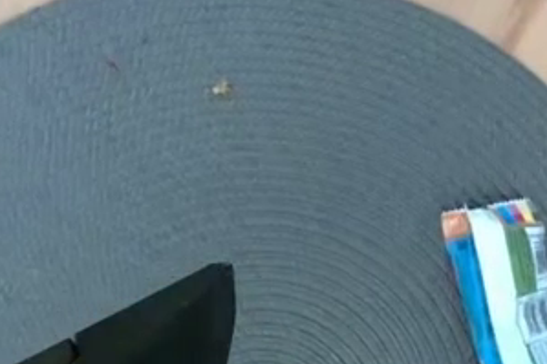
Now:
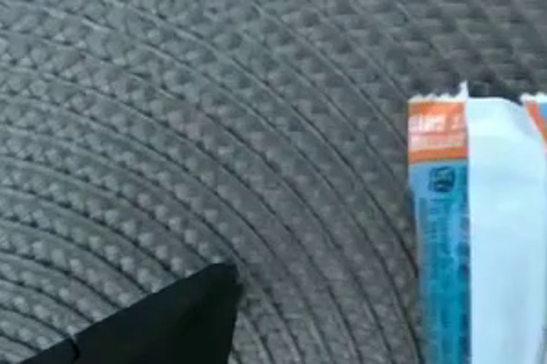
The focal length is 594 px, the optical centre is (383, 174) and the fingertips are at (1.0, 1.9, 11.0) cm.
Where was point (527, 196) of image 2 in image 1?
[498, 245]
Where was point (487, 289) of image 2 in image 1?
[491, 286]
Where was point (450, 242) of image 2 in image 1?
[471, 270]
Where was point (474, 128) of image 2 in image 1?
[473, 222]
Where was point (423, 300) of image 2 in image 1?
[462, 298]
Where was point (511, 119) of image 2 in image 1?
[486, 216]
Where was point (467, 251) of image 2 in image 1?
[479, 272]
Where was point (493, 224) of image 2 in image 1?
[487, 259]
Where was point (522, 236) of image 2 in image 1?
[500, 262]
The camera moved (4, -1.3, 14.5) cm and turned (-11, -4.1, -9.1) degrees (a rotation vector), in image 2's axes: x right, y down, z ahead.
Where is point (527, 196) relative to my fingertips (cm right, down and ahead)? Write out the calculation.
Match in image 1: (498, 245)
Lens distortion: small
With the camera's turn undone = (498, 245) rotated by (11, 4.1, 9.1) degrees = (538, 152)
Shift in y = 152 − 196 = -44 px
Pixels from centre = 152 − 174 = -22 px
Depth = (focal length × move down − pixels from centre × move ahead) / shift = (594 × (-1.3) − (-22) × 14.5) / (-44) = (-772.2 − (-319)) / (-44) = -453.2 / (-44) = 10.3 cm
Right of the camera = (x − centre x) × depth / focal length = (527 − 383) × 10.3 / 594 = 2.5 cm
Down from the camera = (y − centre y) × depth / focal length = (196 − 174) × 10.3 / 594 = 0.4 cm
From the fingertips = (right, down, depth) − fingertips = (2.5, 0.4, 10.3) − (1.0, 1.9, 11.0) = (1.5, -1.5, -0.7) cm
Is that point where the fingertips would close? maybe
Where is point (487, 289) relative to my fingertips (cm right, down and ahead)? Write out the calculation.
Match in image 1: (491, 286)
Lens distortion: small
With the camera's turn undone = (491, 286) rotated by (11, 4.1, 9.1) degrees = (523, 191)
Shift in y = 191 − 289 = -98 px
Pixels from centre = 191 − 174 = 17 px
Depth = (focal length × move down − pixels from centre × move ahead) / shift = (594 × (-1.3) − 17 × 14.5) / (-98) = (-772.2 − 246.5) / (-98) = -1018.7 / (-98) = 10.4 cm
Right of the camera = (x − centre x) × depth / focal length = (487 − 383) × 10.4 / 594 = 1.8 cm
Down from the camera = (y − centre y) × depth / focal length = (289 − 174) × 10.4 / 594 = 2.0 cm
From the fingertips = (right, down, depth) − fingertips = (1.8, 2.0, 10.4) − (1.0, 1.9, 11.0) = (0.8, 0.1, -0.6) cm
Is that point where the fingertips would close? yes
